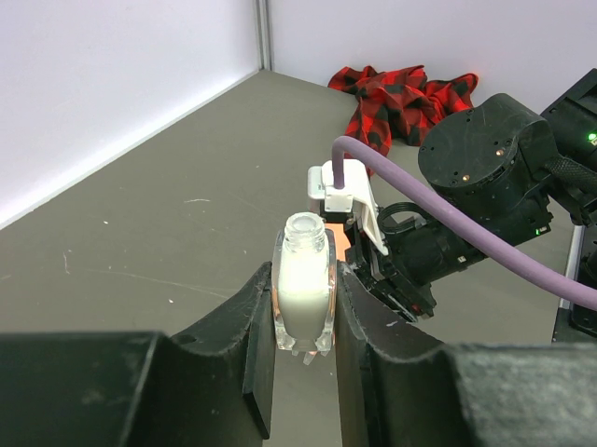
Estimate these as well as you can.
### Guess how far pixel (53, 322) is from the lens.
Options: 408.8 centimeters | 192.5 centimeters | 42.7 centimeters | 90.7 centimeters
42.7 centimeters

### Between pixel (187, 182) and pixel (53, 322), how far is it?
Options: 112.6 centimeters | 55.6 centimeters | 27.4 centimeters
27.4 centimeters

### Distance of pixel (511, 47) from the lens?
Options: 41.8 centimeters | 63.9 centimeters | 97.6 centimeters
63.9 centimeters

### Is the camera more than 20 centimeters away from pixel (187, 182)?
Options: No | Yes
Yes

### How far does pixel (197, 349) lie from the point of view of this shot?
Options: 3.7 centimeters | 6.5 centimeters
6.5 centimeters

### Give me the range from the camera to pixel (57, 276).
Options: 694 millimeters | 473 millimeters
473 millimeters

